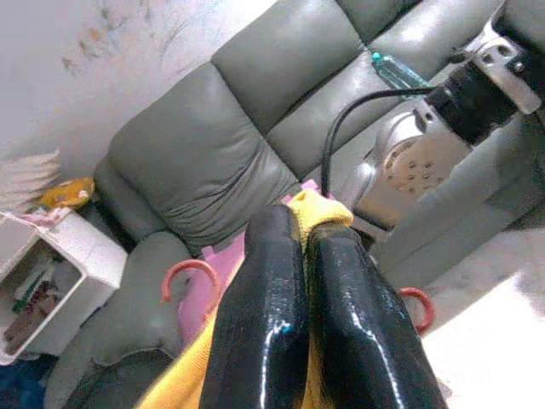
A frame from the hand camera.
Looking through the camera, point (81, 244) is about 111.3 centimetres away.
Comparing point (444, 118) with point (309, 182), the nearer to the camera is point (444, 118).
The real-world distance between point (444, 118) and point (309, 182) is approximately 88.2 centimetres.
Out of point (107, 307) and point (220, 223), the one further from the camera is point (220, 223).
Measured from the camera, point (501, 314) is 91.6 centimetres away.
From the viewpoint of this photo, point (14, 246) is 98.3 centimetres away.
